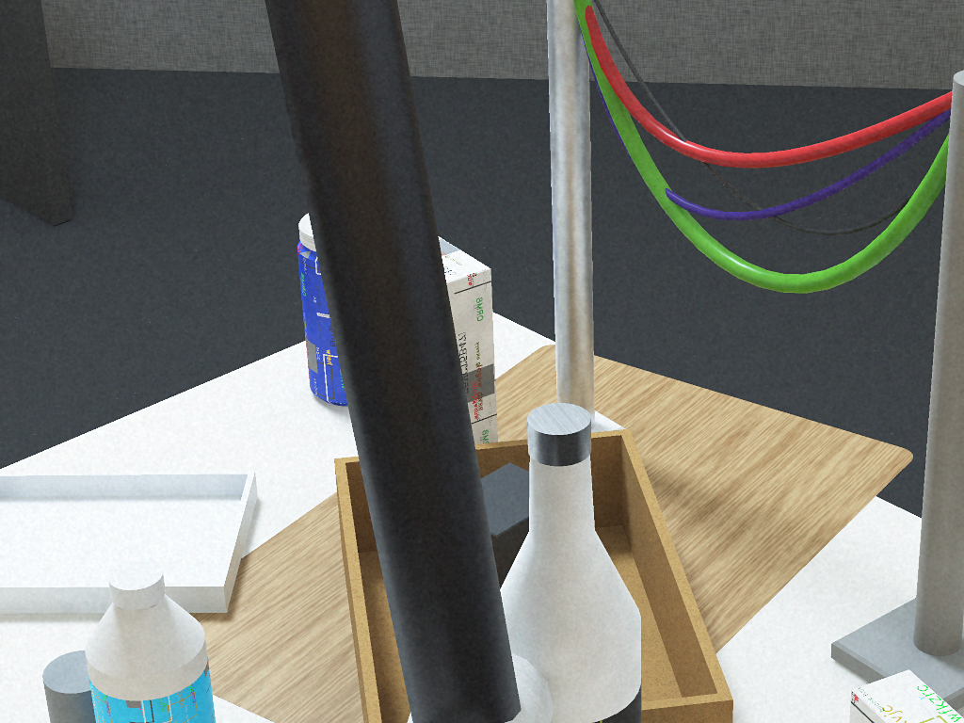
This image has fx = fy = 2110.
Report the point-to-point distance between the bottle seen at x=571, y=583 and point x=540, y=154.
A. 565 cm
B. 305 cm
B.
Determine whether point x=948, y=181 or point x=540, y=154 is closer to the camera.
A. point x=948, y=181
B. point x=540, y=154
A.
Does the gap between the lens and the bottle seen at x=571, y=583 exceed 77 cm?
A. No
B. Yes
B.
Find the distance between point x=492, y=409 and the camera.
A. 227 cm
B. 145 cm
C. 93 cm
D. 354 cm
B.
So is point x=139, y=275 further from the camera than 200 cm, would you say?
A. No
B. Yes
B.
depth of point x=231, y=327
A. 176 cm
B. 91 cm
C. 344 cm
C.
